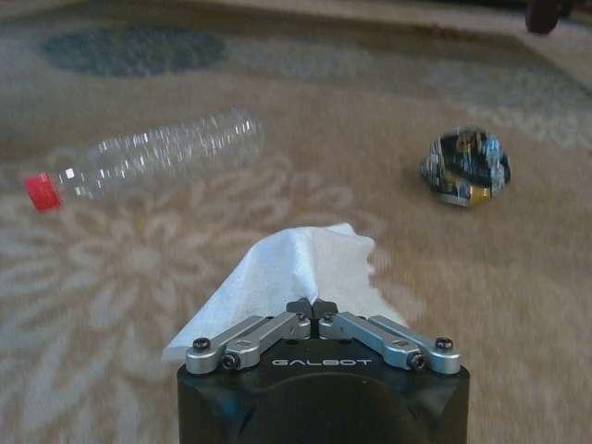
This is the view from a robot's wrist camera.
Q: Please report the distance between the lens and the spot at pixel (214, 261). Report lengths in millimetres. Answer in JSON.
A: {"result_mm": 309}
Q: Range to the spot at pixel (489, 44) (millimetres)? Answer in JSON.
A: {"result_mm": 1013}
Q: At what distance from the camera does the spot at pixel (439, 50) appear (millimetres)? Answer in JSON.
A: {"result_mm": 917}
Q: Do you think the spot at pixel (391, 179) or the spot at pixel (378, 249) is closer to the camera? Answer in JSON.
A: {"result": "spot at pixel (378, 249)"}
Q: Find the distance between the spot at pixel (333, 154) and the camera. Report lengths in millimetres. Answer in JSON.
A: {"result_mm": 466}
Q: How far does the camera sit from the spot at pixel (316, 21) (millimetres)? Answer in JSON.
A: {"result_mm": 1069}
